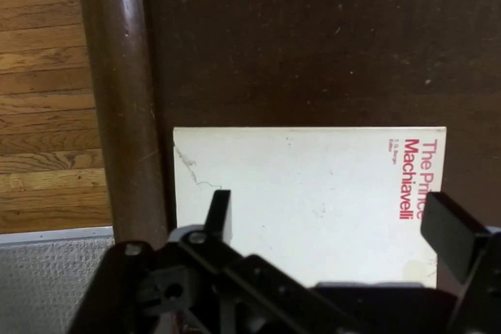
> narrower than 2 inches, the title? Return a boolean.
true
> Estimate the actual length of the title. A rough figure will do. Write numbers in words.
two inches
